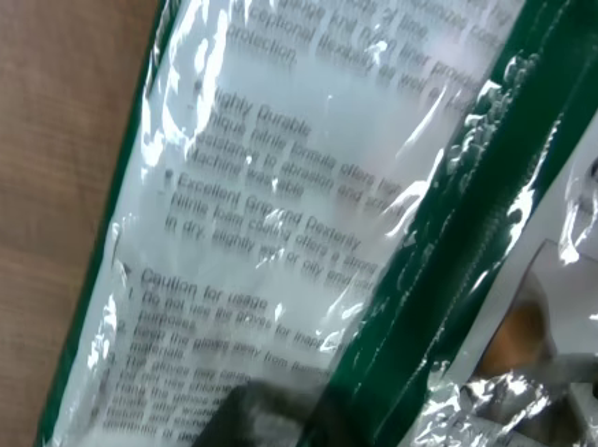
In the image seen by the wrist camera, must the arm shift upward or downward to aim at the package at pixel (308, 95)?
Up
